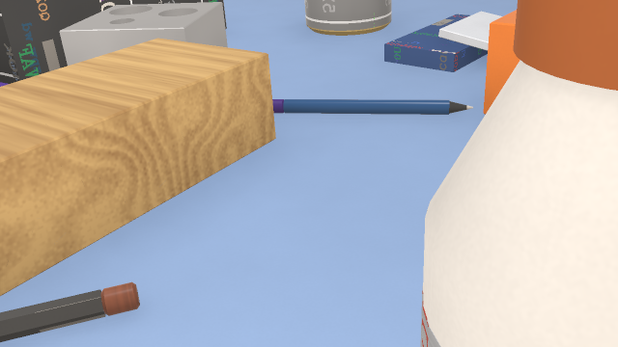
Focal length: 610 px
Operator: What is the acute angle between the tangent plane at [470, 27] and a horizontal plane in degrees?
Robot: 8 deg.
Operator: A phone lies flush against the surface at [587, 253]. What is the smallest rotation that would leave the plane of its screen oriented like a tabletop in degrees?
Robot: 64 deg.
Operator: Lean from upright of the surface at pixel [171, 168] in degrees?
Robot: 0 deg.
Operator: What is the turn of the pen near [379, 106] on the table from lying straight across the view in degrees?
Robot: 10 deg.
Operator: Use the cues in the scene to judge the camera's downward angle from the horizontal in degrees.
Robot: 26 deg.
